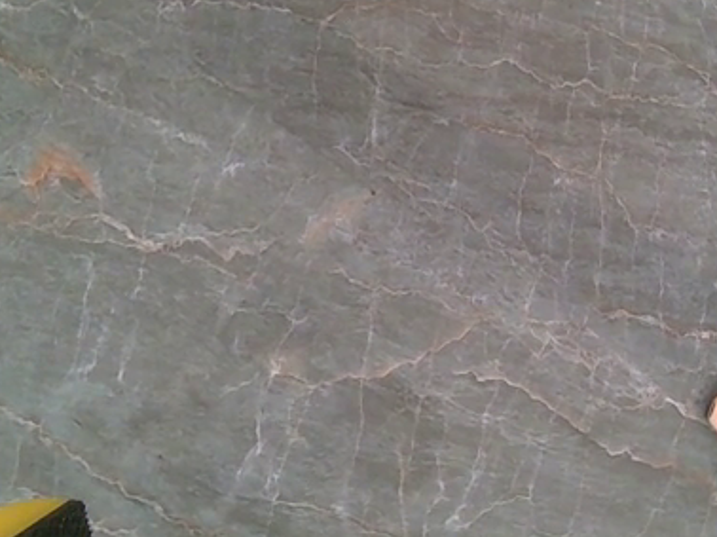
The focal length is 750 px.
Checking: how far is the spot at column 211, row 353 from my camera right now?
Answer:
21.7 centimeters.
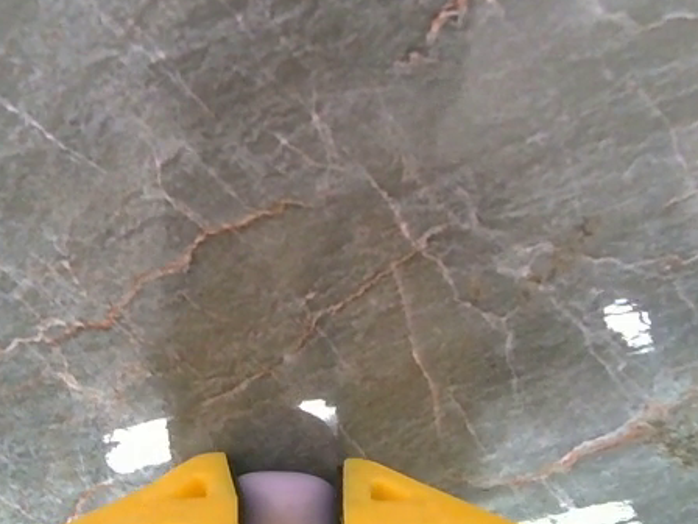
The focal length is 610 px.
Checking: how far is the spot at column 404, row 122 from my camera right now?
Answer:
7.4 centimeters.
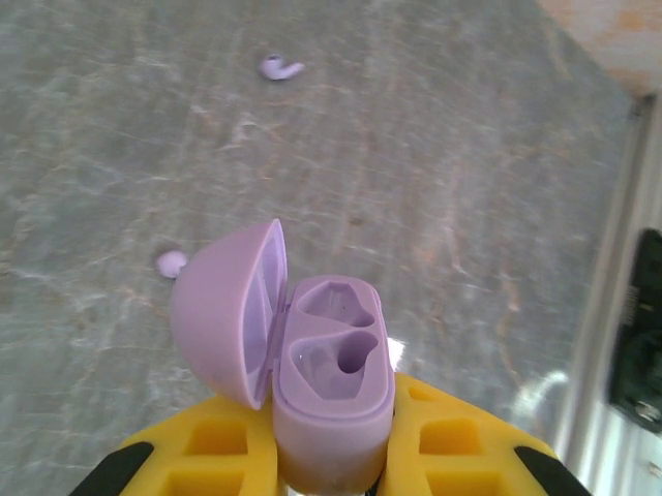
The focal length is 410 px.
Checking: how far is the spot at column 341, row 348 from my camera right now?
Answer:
7.7 centimeters.
